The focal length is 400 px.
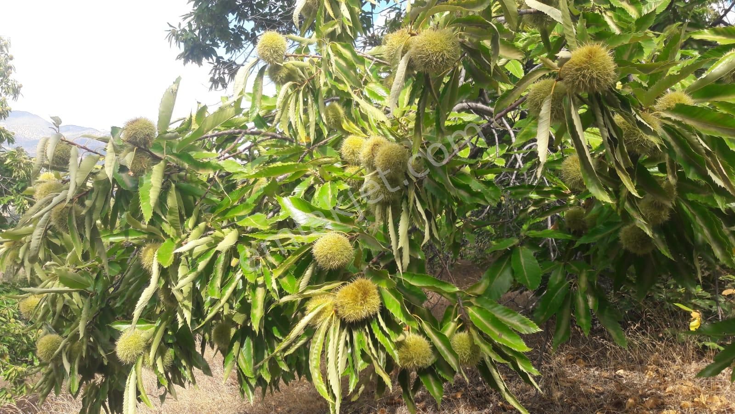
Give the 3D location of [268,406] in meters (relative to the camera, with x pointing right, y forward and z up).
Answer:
(-1.21, 4.93, -2.45)

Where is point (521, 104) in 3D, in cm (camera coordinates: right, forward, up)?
(51, 133, 34)

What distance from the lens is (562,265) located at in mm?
1668

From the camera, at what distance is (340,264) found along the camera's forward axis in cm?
130

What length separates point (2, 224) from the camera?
5777mm

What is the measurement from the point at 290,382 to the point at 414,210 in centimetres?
496

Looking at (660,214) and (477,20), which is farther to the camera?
(660,214)

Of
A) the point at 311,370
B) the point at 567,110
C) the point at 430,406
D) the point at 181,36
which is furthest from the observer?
the point at 181,36

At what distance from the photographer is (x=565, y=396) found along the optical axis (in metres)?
3.61

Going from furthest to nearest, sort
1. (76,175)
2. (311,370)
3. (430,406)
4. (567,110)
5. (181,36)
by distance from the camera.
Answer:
(181,36) > (430,406) > (76,175) > (311,370) > (567,110)

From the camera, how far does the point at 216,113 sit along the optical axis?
5.46 ft

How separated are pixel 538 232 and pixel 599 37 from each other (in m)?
0.71

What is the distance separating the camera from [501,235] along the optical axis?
9.32 feet

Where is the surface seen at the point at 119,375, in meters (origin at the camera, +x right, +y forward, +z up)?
(-1.41, 2.29, -0.96)

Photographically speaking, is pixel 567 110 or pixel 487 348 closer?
pixel 567 110

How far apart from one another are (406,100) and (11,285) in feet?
20.3

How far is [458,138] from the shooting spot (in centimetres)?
163

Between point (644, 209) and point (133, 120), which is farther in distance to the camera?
point (133, 120)

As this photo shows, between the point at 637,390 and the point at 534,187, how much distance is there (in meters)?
3.07

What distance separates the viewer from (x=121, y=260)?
83.7 inches

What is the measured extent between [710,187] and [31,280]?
3027mm

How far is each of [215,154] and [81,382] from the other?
1617 mm

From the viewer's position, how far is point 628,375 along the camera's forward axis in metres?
3.85
